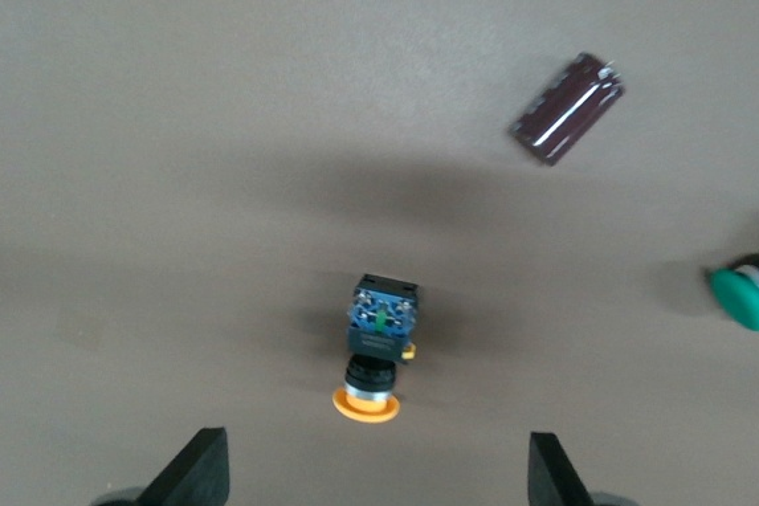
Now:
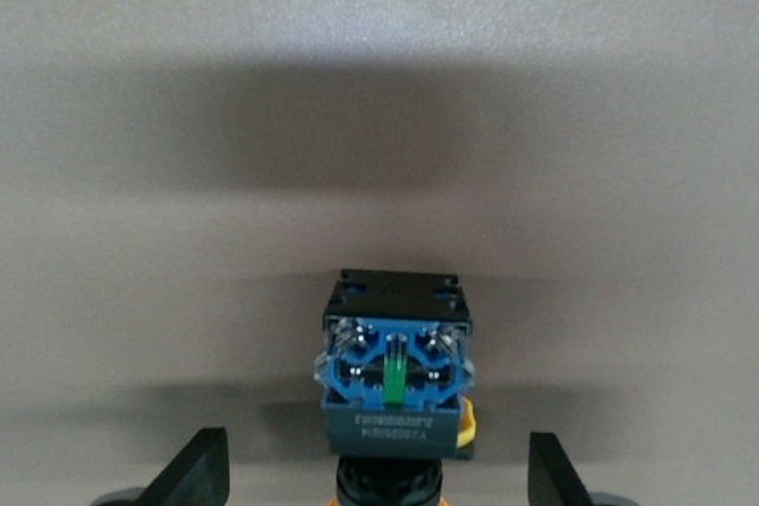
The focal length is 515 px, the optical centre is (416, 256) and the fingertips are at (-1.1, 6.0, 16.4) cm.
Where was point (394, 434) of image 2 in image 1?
[376, 345]
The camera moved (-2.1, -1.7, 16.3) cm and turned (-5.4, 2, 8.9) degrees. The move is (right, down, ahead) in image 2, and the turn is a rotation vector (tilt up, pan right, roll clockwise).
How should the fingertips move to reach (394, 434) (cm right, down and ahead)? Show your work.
Match in image 1: (376, 345)
Lens distortion: small
With the camera's turn undone = (376, 345) rotated by (5.4, -2, -8.9) degrees = (369, 302)
Disparity in y = 302 - 434 = -132 px
Pixels from centre = 302 - 256 = 46 px
Depth = (focal length · move down - pixels from centre · move ahead) / disparity = (515 · (-1.7) - 46 · 16.3) / (-132) = (-875.5 - 749.8) / (-132) = -1625.3 / (-132) = 12.3 cm
Right of the camera = (x - centre x) · depth / focal length = (394 - 416) · 12.3 / 515 = -0.5 cm
Down from the camera = (y - centre y) · depth / focal length = (434 - 256) · 12.3 / 515 = 4.3 cm
Offset = (right, down, depth) - fingertips = (-0.5, 4.3, 12.3) - (-1.1, 6.0, 16.4) = (0.6, -1.7, -4.1) cm
If I closed now, would that point be between the fingertips? no
